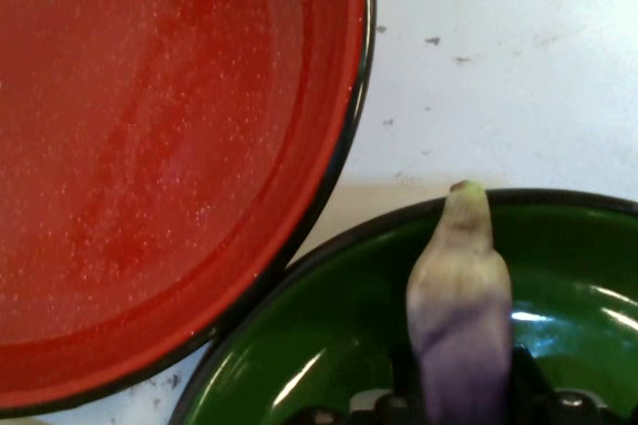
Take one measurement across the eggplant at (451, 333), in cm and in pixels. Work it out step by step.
Physical size ≈ 2.4 cm
Opposite edges: (409, 334), (511, 332)
Size in pixels = √((511 − 409)² + (334 − 332)²) = 102 px
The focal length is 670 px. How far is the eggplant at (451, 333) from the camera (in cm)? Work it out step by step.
Depth = focal length × physical size / size in pixels = 670 × 2.4 / 102 = 15.8 cm
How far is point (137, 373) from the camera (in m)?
0.199
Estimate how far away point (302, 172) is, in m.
0.201
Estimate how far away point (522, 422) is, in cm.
15.1
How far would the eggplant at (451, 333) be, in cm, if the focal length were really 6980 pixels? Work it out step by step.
Depth = focal length × physical size / size in pixels = 6980 × 2.4 / 102 = 164.2 cm
